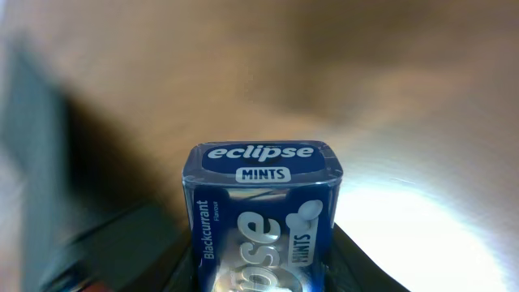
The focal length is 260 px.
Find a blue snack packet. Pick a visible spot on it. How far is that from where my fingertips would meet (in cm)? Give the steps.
Where the fingertips would meet: pixel (256, 241), depth: about 9.5 cm
Blue snack packet: pixel (262, 185), depth: about 6.5 cm
Forward = object depth - fingertip depth = 6.5 - 9.5 = -3.0 cm
Right of the fingertips: about 0.1 cm
Down from the fingertips: about -2.5 cm
Distance = sqrt(forward^2 + right^2 + down^2) = sqrt((-3.0)^2 + 0.1^2 + (-2.5)^2) = 3.9 cm
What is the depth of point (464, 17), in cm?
12.6
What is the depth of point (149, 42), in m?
0.219
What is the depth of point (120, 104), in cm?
25.5
